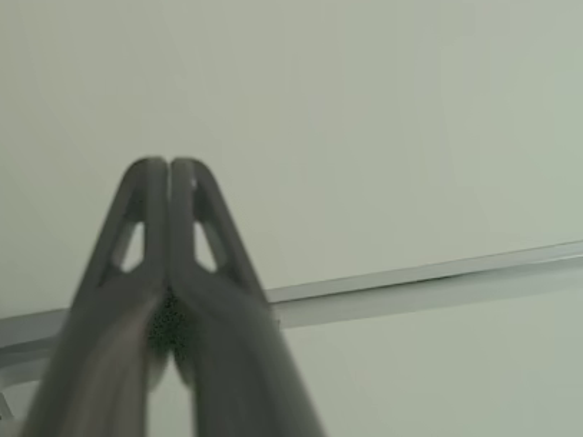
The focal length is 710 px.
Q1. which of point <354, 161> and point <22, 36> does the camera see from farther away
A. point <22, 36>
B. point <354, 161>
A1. B

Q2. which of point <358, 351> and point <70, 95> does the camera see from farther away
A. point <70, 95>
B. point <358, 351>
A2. B

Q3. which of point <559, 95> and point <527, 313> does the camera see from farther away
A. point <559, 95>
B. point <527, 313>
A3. B

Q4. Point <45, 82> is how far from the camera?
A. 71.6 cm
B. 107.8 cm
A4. A

